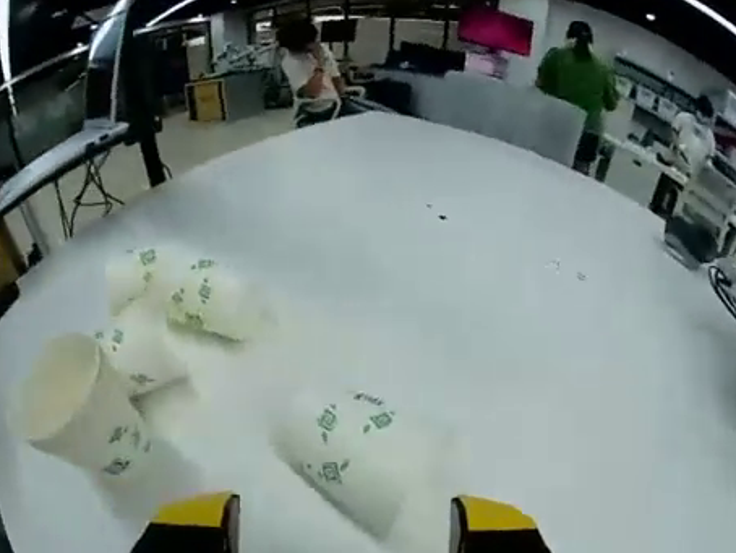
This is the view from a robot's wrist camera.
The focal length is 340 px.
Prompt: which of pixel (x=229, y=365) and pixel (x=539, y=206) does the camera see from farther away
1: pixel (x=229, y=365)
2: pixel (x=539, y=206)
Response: 2

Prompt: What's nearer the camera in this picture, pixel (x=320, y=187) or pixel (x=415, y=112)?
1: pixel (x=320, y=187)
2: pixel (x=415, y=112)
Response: 1

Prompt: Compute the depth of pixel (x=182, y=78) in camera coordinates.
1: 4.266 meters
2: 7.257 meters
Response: 1

